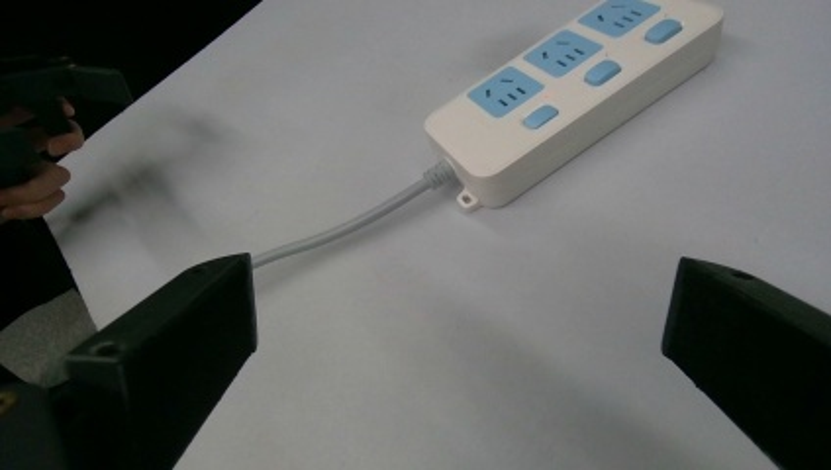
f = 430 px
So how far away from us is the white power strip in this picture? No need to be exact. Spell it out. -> Twenty-three centimetres.
